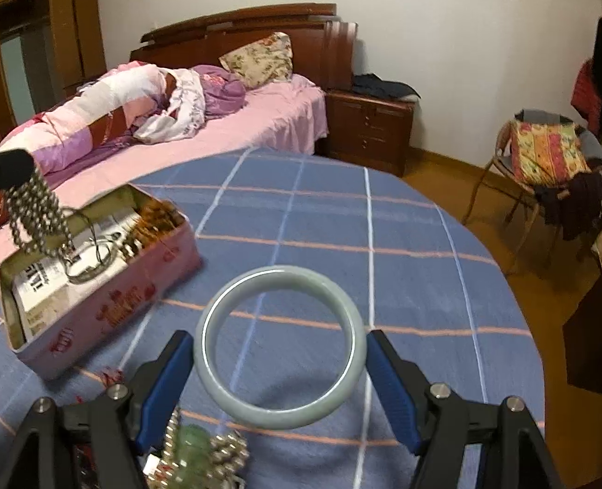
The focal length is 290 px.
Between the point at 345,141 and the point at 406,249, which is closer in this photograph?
the point at 406,249

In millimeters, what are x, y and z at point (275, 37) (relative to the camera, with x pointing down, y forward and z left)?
(-1291, 1430, 125)

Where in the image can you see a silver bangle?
(93, 258)

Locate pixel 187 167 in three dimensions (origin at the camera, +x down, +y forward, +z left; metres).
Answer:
(-0.117, 0.391, 0.167)

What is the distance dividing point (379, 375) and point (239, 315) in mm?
147

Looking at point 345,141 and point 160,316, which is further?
point 345,141

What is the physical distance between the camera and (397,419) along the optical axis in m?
0.07

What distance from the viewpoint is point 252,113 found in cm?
116.5

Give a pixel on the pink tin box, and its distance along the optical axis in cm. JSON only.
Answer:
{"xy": [98, 315], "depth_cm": 17.5}

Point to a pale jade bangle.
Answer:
[279, 415]

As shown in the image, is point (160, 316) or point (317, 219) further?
point (317, 219)

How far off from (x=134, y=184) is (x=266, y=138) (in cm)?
74.3

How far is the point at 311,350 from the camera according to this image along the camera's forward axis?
194mm

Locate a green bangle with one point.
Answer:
(186,445)

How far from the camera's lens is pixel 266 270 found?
0.13 m

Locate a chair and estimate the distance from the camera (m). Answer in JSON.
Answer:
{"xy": [506, 140], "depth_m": 1.046}

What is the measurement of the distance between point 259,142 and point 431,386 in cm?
103.0

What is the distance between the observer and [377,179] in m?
0.37

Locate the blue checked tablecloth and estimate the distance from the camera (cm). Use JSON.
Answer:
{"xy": [400, 268], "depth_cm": 25.3}

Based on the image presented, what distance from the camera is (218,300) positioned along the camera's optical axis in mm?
118

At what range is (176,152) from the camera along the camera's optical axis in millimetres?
832

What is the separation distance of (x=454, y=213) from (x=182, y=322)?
5.021ft

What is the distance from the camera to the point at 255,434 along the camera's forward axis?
146 mm
